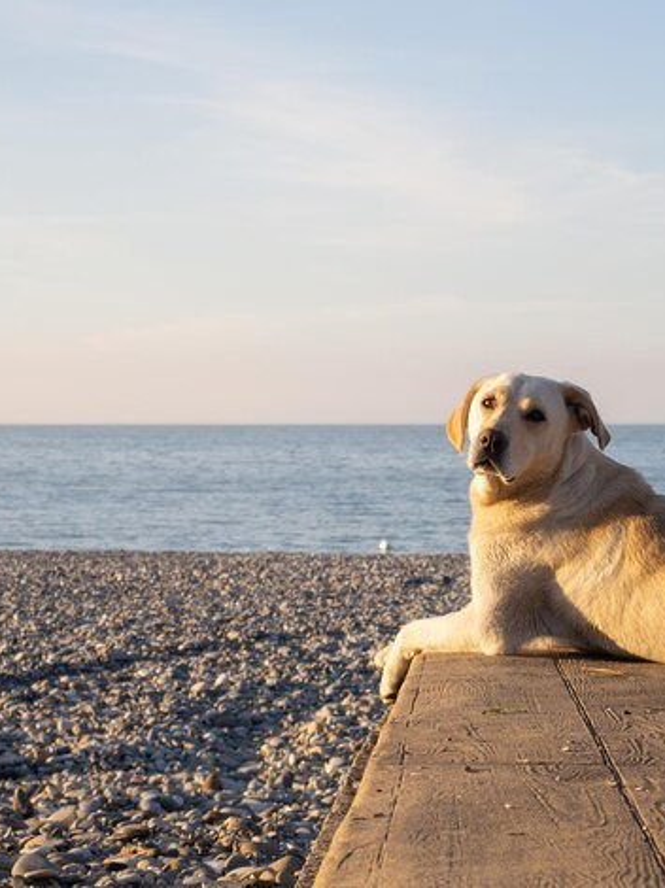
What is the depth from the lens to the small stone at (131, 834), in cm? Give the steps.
Edges: (111, 835), (151, 829)
Actual span parallel to the image plane ≈ 18.5 cm
Span in the image = √((151 − 111)² + (835 − 829)²) = 40 px
Focal length ≈ 1350 px
Depth = focal length × actual span / span in the image = 1350 × 18.5 / 40 = 624.4 cm
